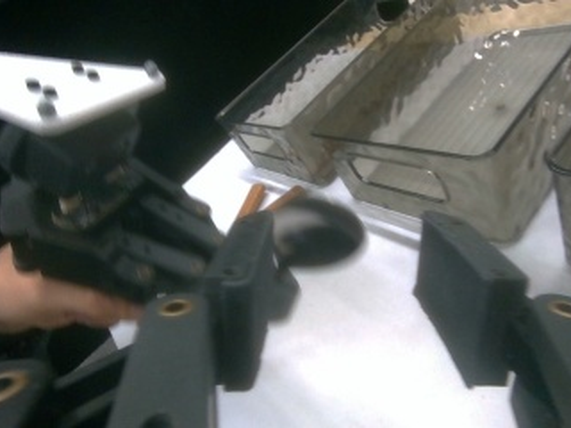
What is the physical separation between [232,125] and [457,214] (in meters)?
0.273

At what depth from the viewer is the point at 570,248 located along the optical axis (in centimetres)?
19.0

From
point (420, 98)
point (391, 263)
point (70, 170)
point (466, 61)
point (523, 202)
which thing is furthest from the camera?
point (466, 61)

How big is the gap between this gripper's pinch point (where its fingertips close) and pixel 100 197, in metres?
0.131

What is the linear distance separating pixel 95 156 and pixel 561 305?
0.603 ft

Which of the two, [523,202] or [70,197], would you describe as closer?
[70,197]

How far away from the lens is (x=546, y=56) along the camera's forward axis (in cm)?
33.4

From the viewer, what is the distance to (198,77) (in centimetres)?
79.4

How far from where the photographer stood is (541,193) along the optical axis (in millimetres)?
230

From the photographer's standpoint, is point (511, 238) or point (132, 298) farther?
point (511, 238)

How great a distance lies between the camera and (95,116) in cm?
16.5

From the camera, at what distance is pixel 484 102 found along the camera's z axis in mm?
336

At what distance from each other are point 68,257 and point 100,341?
1.434 metres

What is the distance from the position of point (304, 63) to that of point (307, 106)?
0.185 m

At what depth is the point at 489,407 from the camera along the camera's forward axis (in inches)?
7.10

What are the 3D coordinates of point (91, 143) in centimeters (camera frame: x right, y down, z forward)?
(-8.6, -3.1, 17.8)

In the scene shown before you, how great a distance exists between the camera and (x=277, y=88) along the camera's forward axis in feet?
1.595

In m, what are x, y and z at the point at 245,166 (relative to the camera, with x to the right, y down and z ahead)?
(-0.050, -0.061, 0.504)

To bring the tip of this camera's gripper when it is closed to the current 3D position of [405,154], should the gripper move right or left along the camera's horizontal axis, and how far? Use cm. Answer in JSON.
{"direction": "right", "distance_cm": 5.6}

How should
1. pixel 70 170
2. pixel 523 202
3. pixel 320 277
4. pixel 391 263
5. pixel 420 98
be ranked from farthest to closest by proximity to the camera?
pixel 420 98 > pixel 320 277 > pixel 391 263 > pixel 523 202 > pixel 70 170

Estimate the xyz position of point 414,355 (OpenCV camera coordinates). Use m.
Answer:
(0.075, 0.082, 0.218)

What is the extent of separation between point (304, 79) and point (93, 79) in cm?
36.9

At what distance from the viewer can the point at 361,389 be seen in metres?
0.222

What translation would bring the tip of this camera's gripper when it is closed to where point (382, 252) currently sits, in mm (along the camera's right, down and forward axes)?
(56, 22, 173)

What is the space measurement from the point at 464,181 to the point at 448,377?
0.107 m

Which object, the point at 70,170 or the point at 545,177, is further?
the point at 545,177

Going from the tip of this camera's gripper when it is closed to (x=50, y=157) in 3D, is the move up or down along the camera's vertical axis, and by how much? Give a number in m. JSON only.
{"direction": "up", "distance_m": 0.030}
